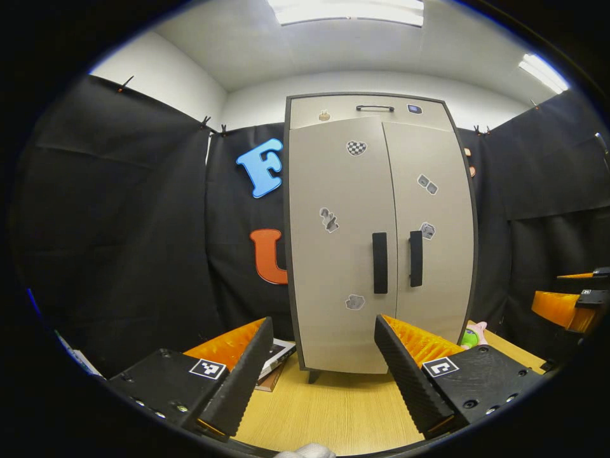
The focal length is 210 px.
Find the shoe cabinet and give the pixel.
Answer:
(377,235)

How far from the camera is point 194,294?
2.811ft

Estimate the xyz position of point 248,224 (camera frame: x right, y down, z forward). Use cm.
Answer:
(-30.4, -2.5, 105.3)

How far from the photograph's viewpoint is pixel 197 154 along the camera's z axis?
93.9 cm

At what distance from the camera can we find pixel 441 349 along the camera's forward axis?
0.242 feet

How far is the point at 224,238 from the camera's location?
103.4 cm

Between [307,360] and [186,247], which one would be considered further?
[186,247]

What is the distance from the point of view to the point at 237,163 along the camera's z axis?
1075mm

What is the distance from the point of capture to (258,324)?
13.6 cm

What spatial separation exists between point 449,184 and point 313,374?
0.79 meters

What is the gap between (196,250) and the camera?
0.93 metres

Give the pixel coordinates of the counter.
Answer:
(336, 407)

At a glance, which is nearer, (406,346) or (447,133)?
(406,346)

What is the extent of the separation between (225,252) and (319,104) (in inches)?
35.56

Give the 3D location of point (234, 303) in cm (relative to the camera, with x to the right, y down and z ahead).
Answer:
(-40.0, 46.4, 101.5)

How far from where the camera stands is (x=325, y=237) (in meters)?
0.44

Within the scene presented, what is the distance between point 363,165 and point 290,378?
832 millimetres

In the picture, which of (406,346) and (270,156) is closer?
(406,346)

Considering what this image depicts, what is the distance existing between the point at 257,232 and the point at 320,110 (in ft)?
2.42
